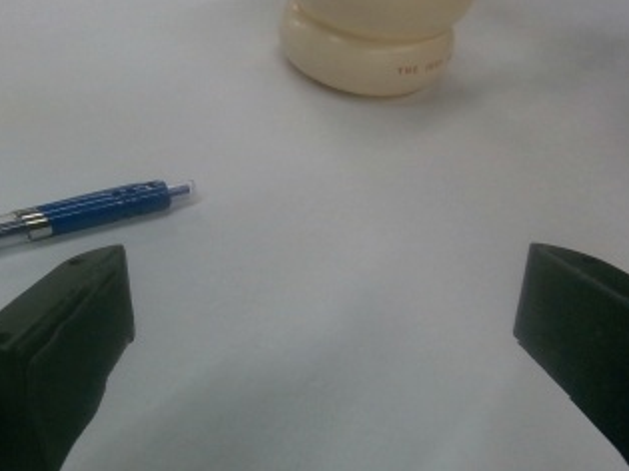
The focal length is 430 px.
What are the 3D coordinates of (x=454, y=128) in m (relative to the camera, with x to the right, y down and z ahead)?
(0.074, -0.057, 0.239)

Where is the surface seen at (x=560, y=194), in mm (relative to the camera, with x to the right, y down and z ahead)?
(116, -20, 214)

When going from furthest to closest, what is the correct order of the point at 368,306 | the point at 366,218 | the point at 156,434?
the point at 366,218 > the point at 368,306 > the point at 156,434

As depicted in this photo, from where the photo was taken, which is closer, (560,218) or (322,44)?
(560,218)

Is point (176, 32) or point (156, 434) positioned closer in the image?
point (156, 434)

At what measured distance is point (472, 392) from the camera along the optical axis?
141mm

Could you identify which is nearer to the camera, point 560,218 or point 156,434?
point 156,434

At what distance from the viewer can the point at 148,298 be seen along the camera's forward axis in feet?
0.471

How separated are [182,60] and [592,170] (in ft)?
0.750

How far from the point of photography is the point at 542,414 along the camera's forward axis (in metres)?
0.140

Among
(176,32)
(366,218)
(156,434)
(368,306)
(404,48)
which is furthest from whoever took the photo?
(176,32)

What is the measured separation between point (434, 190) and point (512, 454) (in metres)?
0.111

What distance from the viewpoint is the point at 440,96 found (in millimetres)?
259

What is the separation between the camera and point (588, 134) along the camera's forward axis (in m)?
0.255

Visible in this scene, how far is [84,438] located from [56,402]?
6.8cm

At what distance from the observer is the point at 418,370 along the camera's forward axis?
14.3 cm

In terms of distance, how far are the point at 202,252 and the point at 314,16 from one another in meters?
0.138

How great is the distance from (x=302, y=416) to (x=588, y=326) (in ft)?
0.261

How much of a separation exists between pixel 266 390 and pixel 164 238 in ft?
0.228

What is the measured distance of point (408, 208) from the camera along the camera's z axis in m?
0.192

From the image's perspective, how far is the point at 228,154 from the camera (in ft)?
0.649

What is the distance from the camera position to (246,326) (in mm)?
143

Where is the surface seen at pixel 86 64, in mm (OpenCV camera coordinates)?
(-126, -95, 230)
